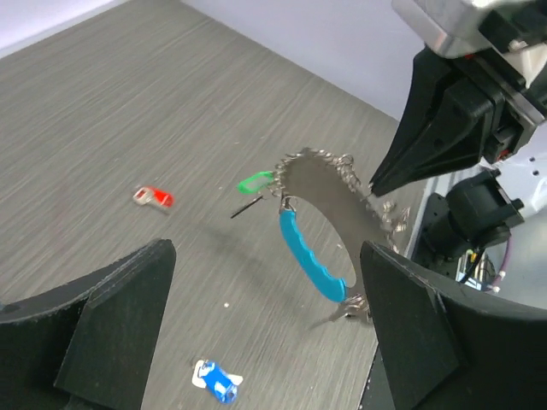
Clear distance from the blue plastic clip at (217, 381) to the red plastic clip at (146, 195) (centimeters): 20 centimetres
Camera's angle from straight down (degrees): 36°
